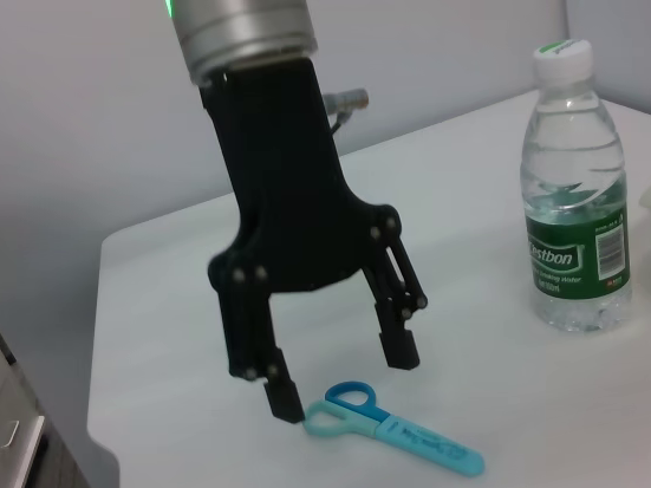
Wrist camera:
How long is the bottle please (millimetres)? Estimated 179 millimetres.
how far the bottle at (572, 160) from the scissors at (364, 418)
[millimetres] The distance is about 195 millimetres.
How far off is the scissors from whoever took this picture (millimetres)? About 438 millimetres from the camera.
What's the camera's distance to the bottle (millimetres)? I'd say 414 millimetres.
